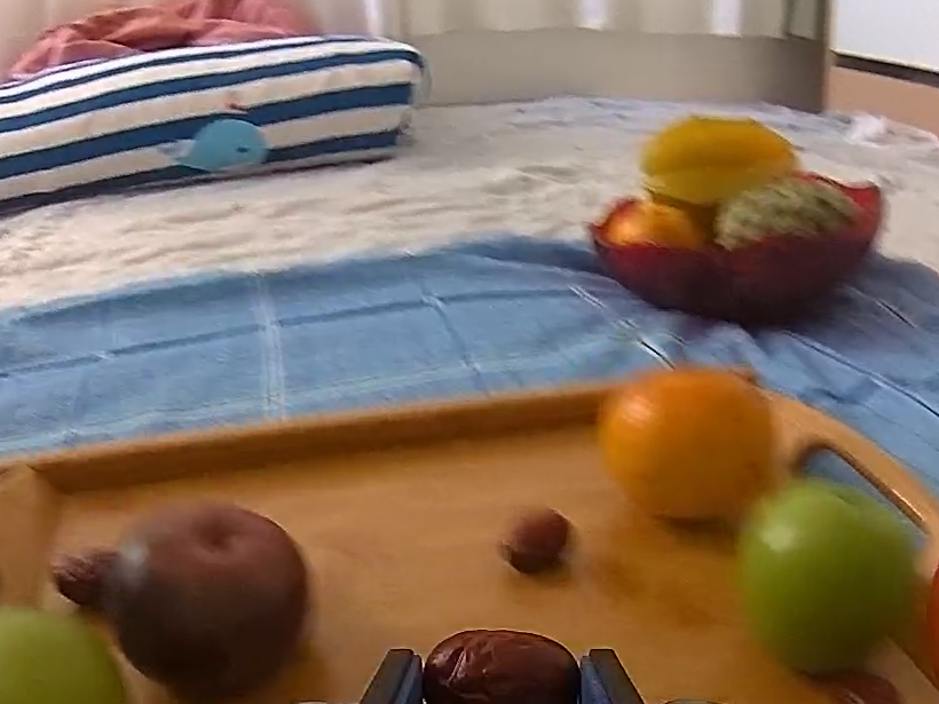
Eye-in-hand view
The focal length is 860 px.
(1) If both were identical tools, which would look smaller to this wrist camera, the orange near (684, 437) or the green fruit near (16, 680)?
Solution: the orange
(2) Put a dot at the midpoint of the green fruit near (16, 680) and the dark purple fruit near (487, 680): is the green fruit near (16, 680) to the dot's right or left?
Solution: left
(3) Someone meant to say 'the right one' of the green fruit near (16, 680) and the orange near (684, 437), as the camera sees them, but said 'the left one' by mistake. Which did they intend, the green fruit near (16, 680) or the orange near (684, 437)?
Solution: the orange
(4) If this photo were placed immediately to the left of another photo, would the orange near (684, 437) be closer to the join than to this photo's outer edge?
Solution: yes
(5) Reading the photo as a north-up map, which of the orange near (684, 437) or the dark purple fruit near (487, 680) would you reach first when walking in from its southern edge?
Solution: the dark purple fruit
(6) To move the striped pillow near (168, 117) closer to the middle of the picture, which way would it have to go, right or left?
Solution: right
